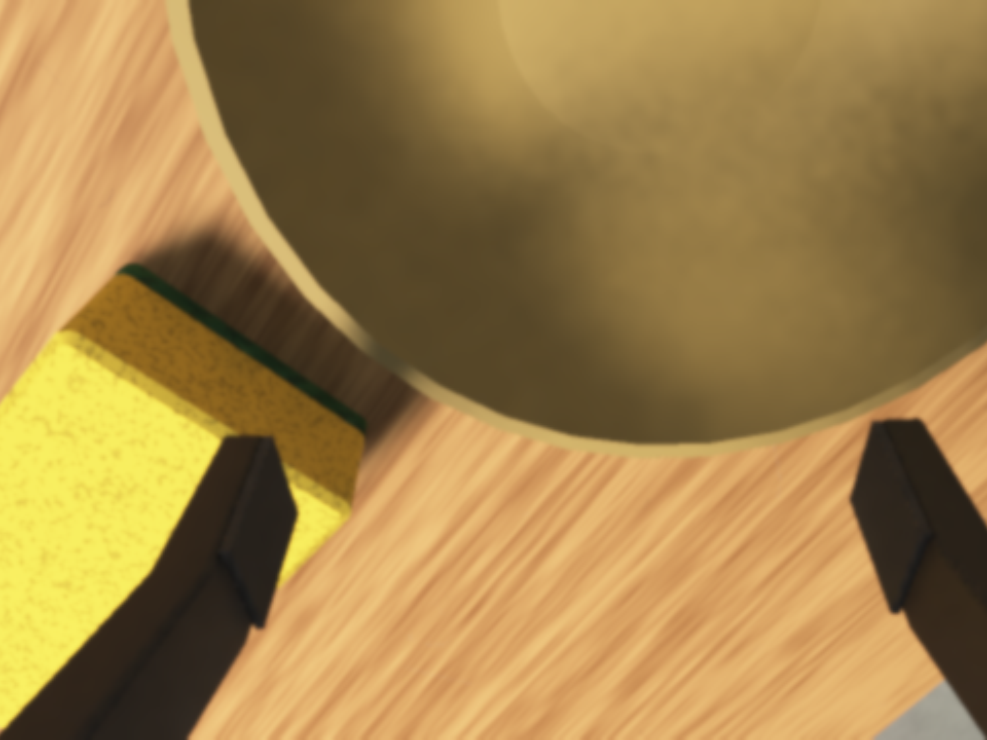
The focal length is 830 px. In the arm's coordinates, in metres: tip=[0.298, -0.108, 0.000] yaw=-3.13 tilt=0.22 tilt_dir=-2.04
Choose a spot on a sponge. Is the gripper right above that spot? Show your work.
Sponge: at (101, 486)
Where the gripper would land: (541, 315)
Offset right in the image ~ -0.090 m
Offset up in the image ~ -0.025 m
Image right, in the arm's axes = (cos(yaw), sin(yaw)) = (cos(-3.13), sin(-3.13)) = (-1.000, -0.012)
Image up, in the arm's axes = (-sin(yaw), cos(yaw)) = (0.012, -1.000)
Move = offset right * image right + offset up * image up = -0.090 * (-1.000, -0.012) + (-0.025) * (0.012, -1.000) = (0.090, 0.026) m
Goal = tip + move = (0.298, -0.108) + (0.090, 0.026) = (0.388, -0.082) m
Distance to move = sqrt(0.090**2 + 0.026**2) = 0.094 m
Lined up (within 0.02 m)? 0.094 >= 0.02, so no
